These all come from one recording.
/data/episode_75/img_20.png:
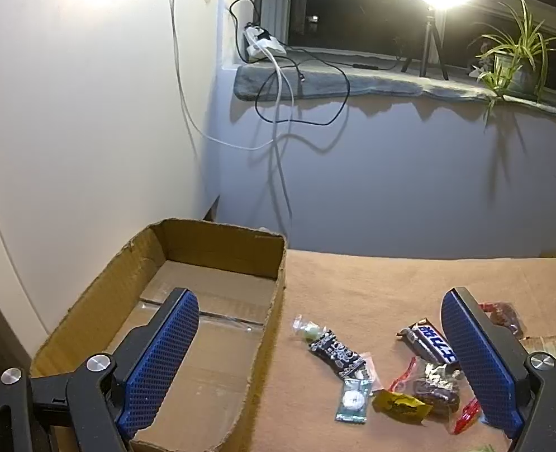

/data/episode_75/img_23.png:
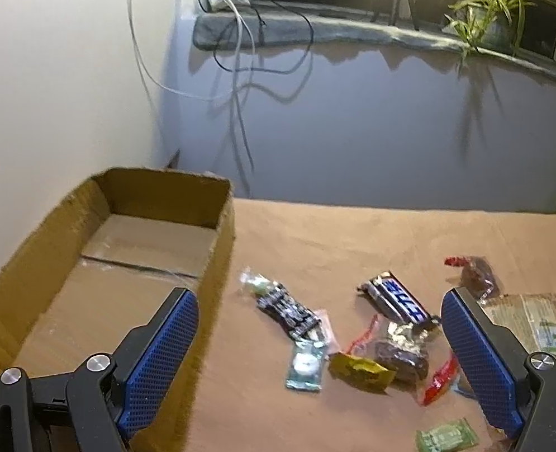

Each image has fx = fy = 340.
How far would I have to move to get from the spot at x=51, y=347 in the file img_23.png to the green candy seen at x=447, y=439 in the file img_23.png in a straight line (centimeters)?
31.1 cm.

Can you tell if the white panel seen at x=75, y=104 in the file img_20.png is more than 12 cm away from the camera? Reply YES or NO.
YES.

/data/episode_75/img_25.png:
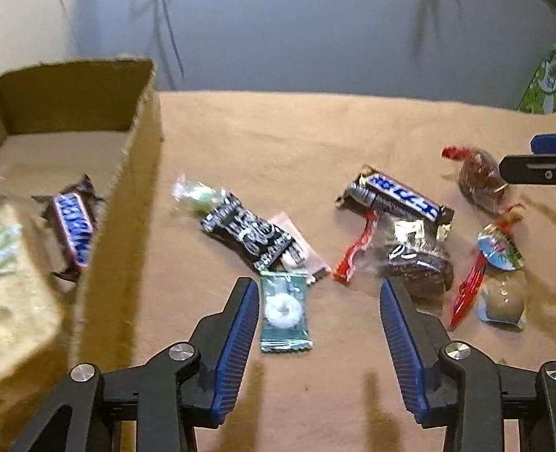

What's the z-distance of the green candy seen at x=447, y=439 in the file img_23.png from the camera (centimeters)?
18.6 cm.

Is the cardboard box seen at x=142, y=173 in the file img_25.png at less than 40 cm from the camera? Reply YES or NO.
YES.

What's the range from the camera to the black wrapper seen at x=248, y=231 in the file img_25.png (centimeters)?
19.6 cm.

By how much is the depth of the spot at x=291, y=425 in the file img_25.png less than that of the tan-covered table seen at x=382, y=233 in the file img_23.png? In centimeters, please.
23.9 cm.

